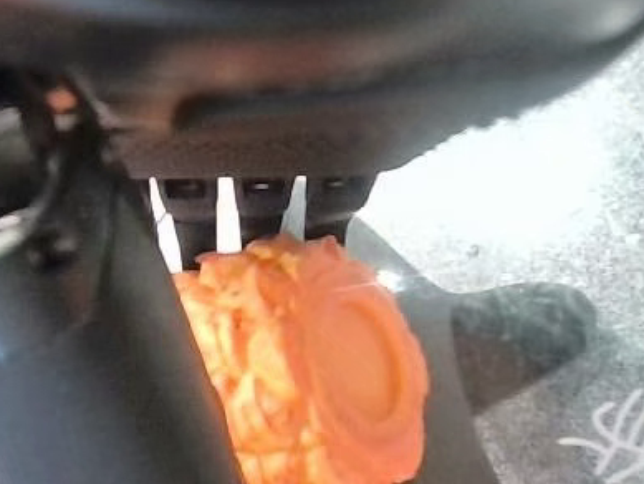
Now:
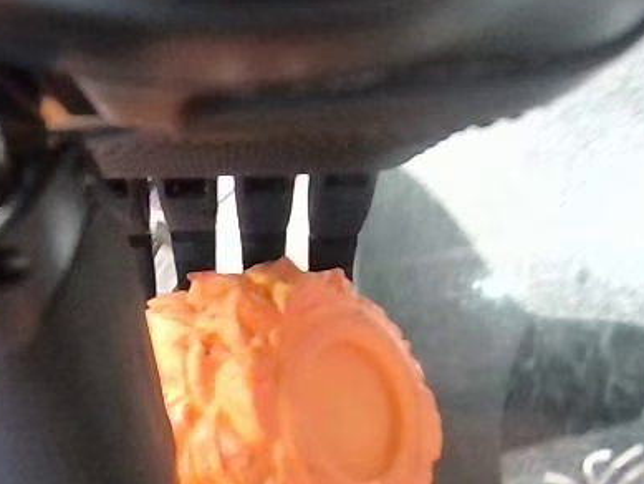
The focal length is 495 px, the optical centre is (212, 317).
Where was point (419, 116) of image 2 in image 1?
on the gripper
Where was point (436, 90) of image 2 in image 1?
on the gripper
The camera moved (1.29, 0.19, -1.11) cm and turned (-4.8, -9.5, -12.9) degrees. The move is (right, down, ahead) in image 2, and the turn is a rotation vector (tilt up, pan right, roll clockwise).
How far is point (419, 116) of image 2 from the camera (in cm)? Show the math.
Same point in image 1: it moves with the camera, so can't triangulate
Estimated depth ≈ 6.1 cm
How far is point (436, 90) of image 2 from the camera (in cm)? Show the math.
Same point in image 1: it moves with the camera, so can't triangulate
Estimated depth ≈ 5.6 cm
